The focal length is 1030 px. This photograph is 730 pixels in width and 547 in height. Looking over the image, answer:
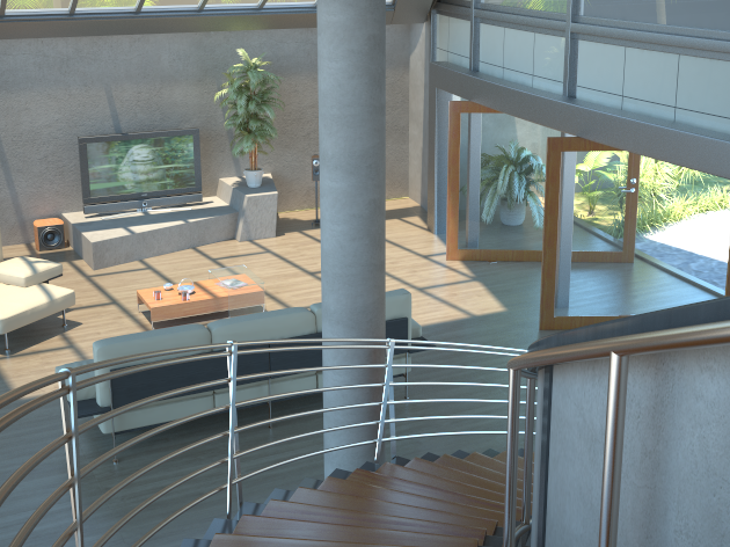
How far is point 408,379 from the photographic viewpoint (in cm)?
928

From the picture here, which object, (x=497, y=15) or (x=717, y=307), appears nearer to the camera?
(x=717, y=307)

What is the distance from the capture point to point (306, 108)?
48.1ft

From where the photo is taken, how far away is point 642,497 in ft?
7.55

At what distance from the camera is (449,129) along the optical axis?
40.0ft

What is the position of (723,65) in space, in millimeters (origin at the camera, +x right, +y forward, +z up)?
(2929, 8264, 1697)

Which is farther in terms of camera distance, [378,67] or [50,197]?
[50,197]

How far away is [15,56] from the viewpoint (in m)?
12.8

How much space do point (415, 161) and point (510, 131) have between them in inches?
132

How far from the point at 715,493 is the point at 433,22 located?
12.6m

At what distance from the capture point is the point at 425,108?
14642 millimetres

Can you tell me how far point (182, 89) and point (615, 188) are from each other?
644cm

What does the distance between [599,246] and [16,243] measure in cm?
759

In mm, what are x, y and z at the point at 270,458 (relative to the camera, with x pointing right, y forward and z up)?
(-715, 7900, -1398)

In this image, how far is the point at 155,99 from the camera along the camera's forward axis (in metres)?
13.7

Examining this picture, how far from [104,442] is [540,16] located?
243 inches

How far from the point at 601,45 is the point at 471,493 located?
219 inches

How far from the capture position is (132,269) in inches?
488

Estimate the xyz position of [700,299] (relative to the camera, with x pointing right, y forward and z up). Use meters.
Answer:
(3.40, 10.38, -0.26)

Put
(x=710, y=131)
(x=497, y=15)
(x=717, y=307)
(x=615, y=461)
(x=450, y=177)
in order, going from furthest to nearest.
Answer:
(x=450, y=177), (x=497, y=15), (x=710, y=131), (x=615, y=461), (x=717, y=307)

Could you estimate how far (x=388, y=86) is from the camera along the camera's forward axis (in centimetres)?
1513

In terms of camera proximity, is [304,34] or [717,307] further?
[304,34]

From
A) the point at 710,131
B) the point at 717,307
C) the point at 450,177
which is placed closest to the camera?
the point at 717,307
